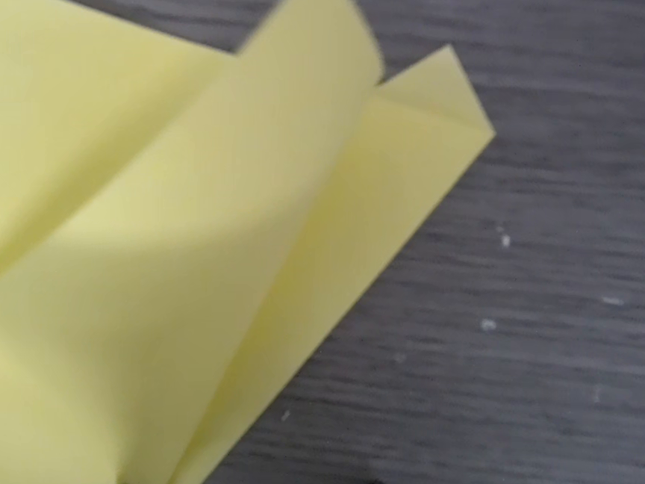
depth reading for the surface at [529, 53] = 8.6 cm
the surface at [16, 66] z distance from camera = 7.6 cm
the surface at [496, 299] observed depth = 9.4 cm
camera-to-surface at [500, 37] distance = 8.5 cm
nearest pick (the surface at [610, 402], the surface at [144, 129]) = the surface at [144, 129]
